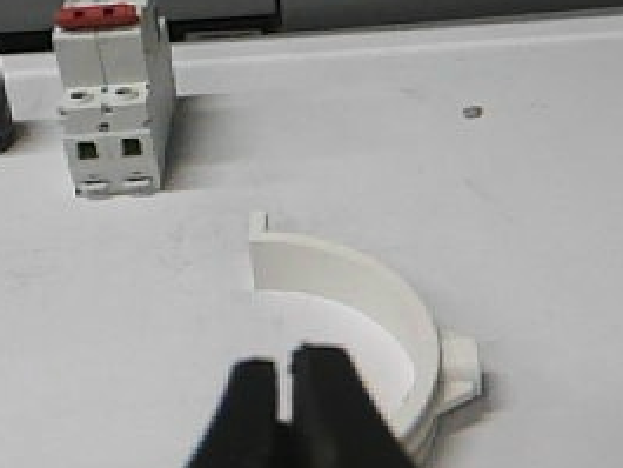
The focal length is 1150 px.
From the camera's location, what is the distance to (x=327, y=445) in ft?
0.310

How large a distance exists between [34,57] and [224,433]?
0.503 m

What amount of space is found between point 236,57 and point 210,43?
0.021 m

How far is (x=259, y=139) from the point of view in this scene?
1.610 feet

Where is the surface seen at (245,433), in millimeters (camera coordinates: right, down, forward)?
(-5, 16, 97)

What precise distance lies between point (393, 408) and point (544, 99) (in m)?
0.195

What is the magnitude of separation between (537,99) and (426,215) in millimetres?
96

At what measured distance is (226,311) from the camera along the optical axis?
40.1 centimetres

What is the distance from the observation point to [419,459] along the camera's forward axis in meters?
0.338

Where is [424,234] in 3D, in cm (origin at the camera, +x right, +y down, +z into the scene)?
(4.1, 0.0, 42.8)

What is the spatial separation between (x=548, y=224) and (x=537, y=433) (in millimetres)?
105

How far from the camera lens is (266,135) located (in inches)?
19.44

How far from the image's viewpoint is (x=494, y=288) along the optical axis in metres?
0.400

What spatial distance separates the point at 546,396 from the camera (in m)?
0.357

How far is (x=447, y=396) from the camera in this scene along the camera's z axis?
34.4 centimetres

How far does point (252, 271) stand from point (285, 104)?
128mm

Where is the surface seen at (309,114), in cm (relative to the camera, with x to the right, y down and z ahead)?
(-0.1, -5.3, 50.6)

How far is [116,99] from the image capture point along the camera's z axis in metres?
0.441

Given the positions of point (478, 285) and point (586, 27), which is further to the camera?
point (586, 27)

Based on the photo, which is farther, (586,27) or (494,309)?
(586,27)
